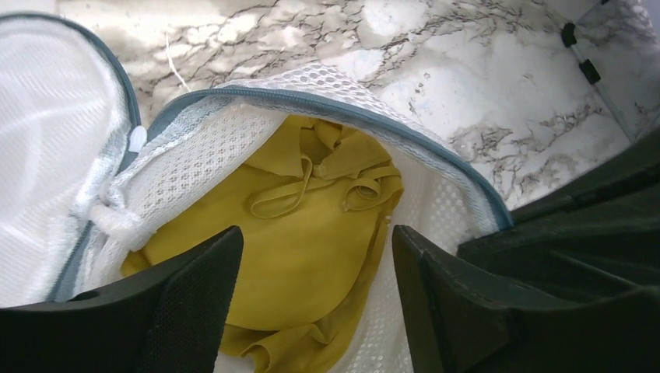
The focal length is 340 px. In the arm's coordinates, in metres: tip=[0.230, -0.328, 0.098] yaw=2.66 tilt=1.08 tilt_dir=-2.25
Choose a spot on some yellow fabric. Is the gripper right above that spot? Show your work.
Yellow fabric: at (308, 197)
Going straight down, the gripper lands at: (286, 237)
Error right in the picture ≈ 0.013 m
Error up in the picture ≈ 0.025 m
Picture right, in the arm's axes = (cos(yaw), sin(yaw)) = (cos(2.66), sin(2.66)) = (-0.886, 0.463)
Picture up, in the arm's axes = (-sin(yaw), cos(yaw)) = (-0.463, -0.886)
Move = error right * picture right + error up * picture up = 0.013 * (-0.886, 0.463) + 0.025 * (-0.463, -0.886) = (-0.023, -0.016) m
Target = tip + move = (0.230, -0.328) + (-0.023, -0.016) = (0.207, -0.344) m
Length of the move = sqrt((-0.023)^2 + (-0.016)^2) = 0.028 m
Lined up (within 0.02 m)? 0.028 >= 0.02, so no
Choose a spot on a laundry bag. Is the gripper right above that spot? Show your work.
Laundry bag: at (71, 210)
Going straight down, the gripper lands at: (286, 237)
Error right in the picture ≈ -0.116 m
Error up in the picture ≈ 0.014 m
Picture right, in the arm's axes = (cos(yaw), sin(yaw)) = (cos(2.66), sin(2.66)) = (-0.886, 0.463)
Picture up, in the arm's axes = (-sin(yaw), cos(yaw)) = (-0.463, -0.886)
Move = error right * picture right + error up * picture up = -0.116 * (-0.886, 0.463) + 0.014 * (-0.463, -0.886) = (0.096, -0.066) m
Target = tip + move = (0.230, -0.328) + (0.096, -0.066) = (0.326, -0.394) m
Length of the move = sqrt(0.096^2 + (-0.066)^2) = 0.116 m
Lined up (within 0.02 m)? 0.116 >= 0.02, so no
